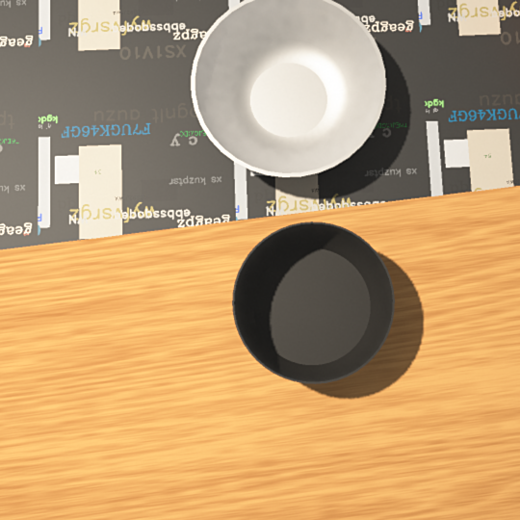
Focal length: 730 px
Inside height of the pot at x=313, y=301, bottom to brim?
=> about 4.6 centimetres
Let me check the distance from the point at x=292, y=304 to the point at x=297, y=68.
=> about 19.8 centimetres
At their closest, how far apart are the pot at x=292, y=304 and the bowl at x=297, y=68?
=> about 3.7 centimetres
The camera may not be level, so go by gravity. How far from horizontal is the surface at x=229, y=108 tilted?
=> about 39 deg
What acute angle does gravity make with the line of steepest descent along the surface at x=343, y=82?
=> about 54 deg
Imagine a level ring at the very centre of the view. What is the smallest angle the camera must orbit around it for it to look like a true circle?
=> about 8 deg
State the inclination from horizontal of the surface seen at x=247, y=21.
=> about 57 deg
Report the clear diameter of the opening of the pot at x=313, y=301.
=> about 11.8 centimetres
